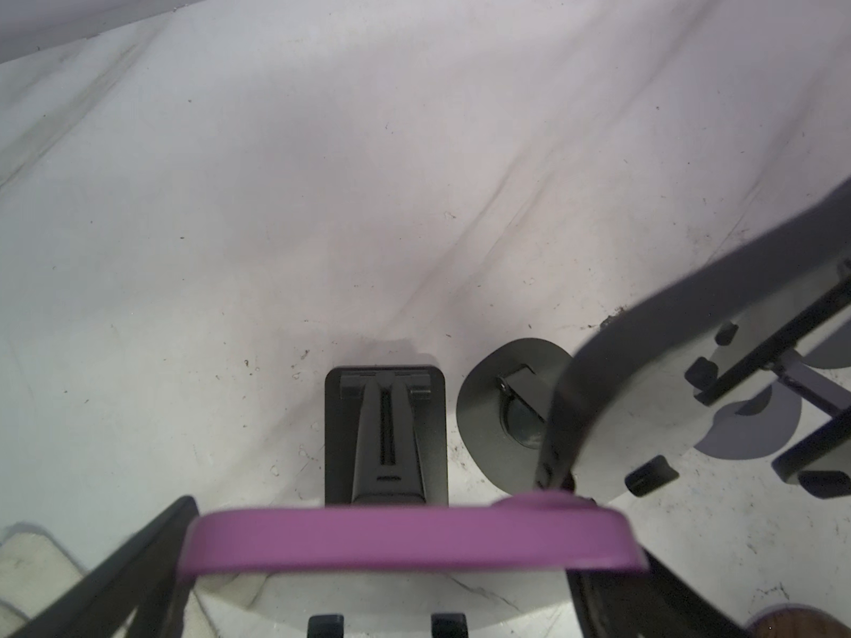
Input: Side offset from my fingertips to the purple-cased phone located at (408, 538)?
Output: Right by 0.3cm.
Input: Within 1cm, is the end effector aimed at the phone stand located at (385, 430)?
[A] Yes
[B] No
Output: B
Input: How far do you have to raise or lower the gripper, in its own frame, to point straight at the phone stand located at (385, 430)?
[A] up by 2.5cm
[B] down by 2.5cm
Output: B
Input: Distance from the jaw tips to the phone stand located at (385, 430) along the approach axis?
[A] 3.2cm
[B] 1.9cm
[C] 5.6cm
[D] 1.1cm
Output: C
